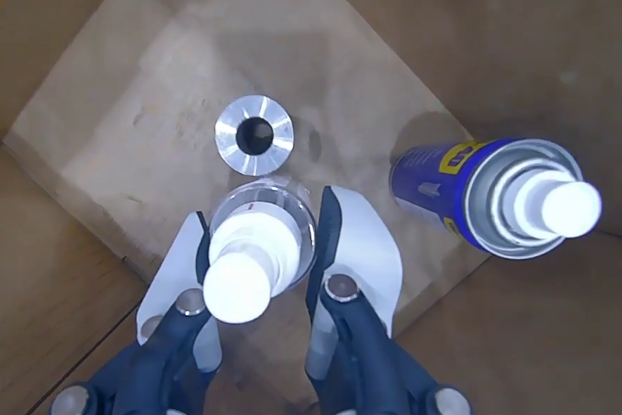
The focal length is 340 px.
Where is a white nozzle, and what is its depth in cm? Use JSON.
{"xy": [512, 209], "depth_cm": 11.1}
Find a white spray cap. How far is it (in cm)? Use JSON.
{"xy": [251, 251], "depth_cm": 8.0}
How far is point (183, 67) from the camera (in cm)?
20.9
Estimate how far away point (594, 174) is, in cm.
12.9
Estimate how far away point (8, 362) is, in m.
0.14
